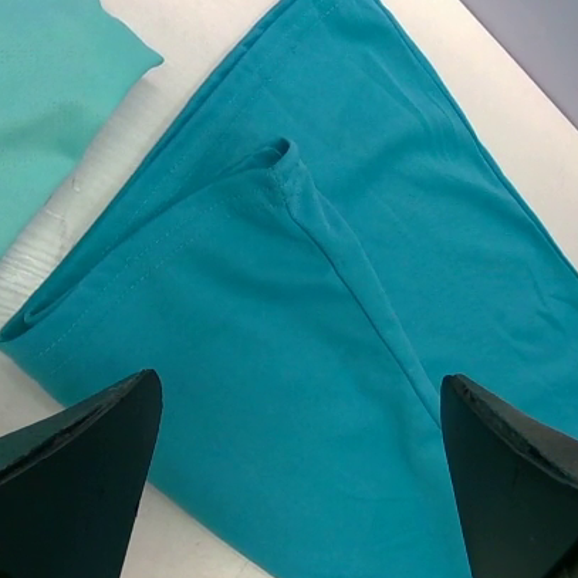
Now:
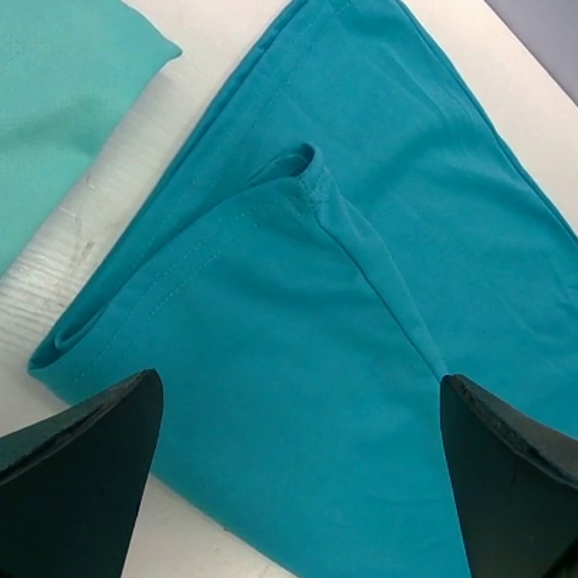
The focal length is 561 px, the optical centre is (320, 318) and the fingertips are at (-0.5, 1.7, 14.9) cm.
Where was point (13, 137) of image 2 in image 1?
out of view
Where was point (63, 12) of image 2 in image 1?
[47, 21]
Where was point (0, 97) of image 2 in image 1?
out of view
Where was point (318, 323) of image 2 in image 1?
[289, 315]
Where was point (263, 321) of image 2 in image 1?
[234, 310]
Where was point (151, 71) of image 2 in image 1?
[133, 78]
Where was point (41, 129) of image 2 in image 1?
[25, 134]
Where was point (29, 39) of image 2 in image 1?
[13, 48]
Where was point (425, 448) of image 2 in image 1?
[394, 445]
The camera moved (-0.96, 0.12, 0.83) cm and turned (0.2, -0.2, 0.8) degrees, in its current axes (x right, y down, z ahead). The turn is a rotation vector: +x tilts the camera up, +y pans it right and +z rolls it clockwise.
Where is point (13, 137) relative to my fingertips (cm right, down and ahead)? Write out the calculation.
Same point in image 1: out of view, so can't triangulate
Depth: about 18.1 cm
Right of the camera: about -10.1 cm
Down from the camera: about -6.0 cm
From the fingertips = (right, down, depth) - fingertips = (-10.1, -6.0, 18.1) - (-0.5, 1.7, 14.9) = (-9.6, -7.7, 3.2) cm
If I closed now, would that point be between the fingertips? no
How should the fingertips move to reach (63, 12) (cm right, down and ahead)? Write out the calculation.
Same point in image 1: (47, 21)
Lens distortion: small
Without the rotation = (47, 21) rotated by (-0.2, 0.2, -0.8) degrees = (46, 28)
Disparity in x = 46 - 63 = -17 px
Pixels from centre = 46 - 320 = -274 px
Depth = (focal length * move right - pixels from centre * move ahead) / disparity = (561 * (-0.96) - (-274) * 0.83) / (-17) = (-538.56 - (-227.42)) / (-17) = -311.14 / (-17) = 18.3 cm
Right of the camera: about -8.6 cm
Down from the camera: about -10.1 cm
From the fingertips = (right, down, depth) - fingertips = (-8.6, -10.1, 18.3) - (-0.5, 1.7, 14.9) = (-8.1, -11.8, 3.4) cm
If I closed now, would that point be between the fingertips? no
